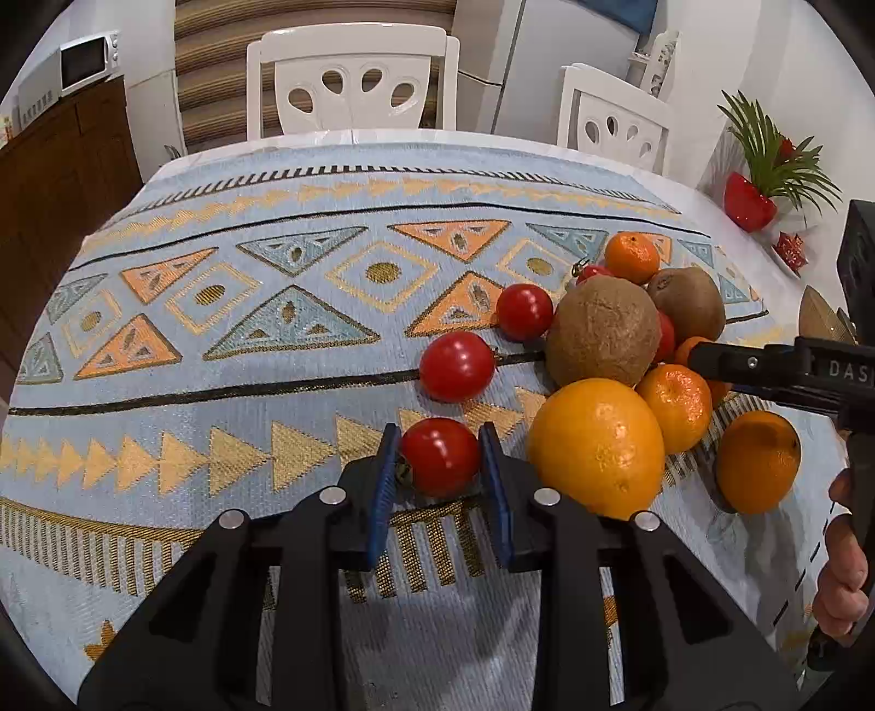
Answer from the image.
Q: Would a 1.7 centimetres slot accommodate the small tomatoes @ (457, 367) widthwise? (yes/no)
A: no
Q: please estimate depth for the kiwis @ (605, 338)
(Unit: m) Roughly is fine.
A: 0.12 metres, roughly.
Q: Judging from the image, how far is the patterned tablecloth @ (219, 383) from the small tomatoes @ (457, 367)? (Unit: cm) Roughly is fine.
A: Just about 10 centimetres.
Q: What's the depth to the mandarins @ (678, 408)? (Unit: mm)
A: The depth is 122 millimetres.
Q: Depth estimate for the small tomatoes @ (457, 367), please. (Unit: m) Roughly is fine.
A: 0.13 metres or so.
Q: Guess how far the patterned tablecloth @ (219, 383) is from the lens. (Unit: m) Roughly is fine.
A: It's 0.13 metres away.
